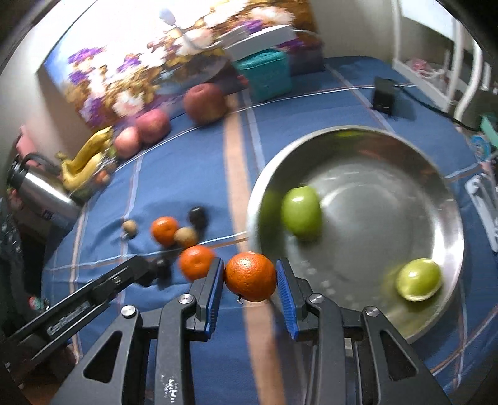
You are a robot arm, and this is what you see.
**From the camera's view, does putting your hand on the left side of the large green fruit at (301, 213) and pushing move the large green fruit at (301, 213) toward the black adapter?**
yes

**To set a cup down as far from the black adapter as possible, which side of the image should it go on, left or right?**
left

